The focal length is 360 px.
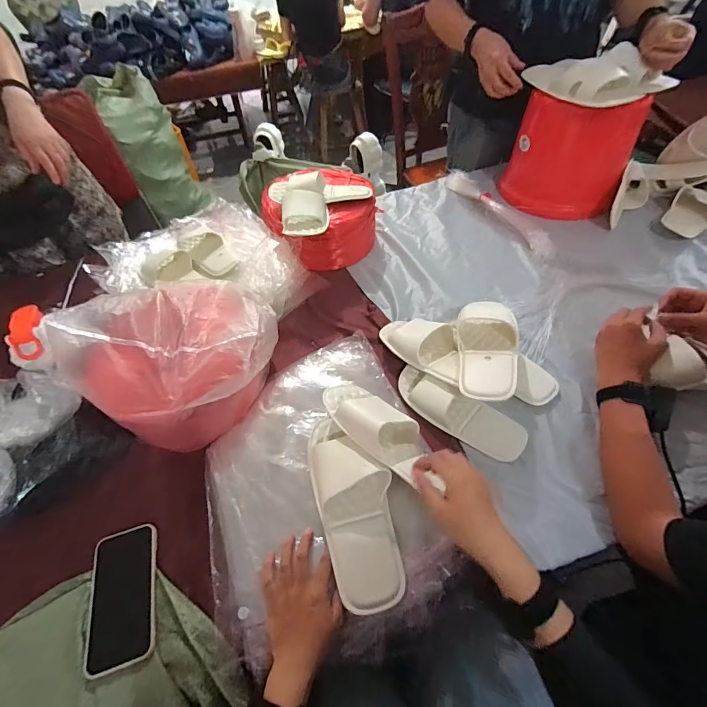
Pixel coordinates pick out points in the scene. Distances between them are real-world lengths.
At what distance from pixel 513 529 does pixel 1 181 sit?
1.21m

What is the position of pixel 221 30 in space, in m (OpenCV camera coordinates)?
(-0.765, -1.873, 2.100)

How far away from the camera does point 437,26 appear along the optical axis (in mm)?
871

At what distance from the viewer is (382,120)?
2257mm

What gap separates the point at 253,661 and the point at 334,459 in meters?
0.25

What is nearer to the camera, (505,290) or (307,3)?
(505,290)

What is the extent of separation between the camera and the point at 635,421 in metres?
0.52

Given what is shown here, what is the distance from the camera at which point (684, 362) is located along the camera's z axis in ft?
1.80

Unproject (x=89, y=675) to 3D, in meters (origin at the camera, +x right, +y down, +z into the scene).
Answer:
(-0.308, 0.376, 0.422)

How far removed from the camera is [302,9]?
1815 millimetres

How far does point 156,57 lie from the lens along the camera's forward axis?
6.550ft

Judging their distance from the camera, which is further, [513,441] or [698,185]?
[698,185]

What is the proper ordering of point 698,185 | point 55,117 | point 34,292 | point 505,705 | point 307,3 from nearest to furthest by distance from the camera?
point 505,705 < point 698,185 < point 34,292 < point 55,117 < point 307,3

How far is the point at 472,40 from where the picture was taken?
31.93 inches

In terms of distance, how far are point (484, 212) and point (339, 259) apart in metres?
0.38

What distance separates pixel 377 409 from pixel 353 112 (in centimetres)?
234.2

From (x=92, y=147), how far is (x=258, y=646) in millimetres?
1695

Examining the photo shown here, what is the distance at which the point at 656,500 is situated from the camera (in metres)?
0.46

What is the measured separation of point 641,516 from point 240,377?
56.0 centimetres

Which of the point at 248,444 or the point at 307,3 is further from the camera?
the point at 307,3

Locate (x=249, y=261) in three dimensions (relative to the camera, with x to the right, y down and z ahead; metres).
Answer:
(-0.226, -0.199, 0.787)

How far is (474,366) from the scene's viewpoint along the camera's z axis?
0.59 m

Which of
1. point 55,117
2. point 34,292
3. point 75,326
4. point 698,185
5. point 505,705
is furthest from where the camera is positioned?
point 55,117
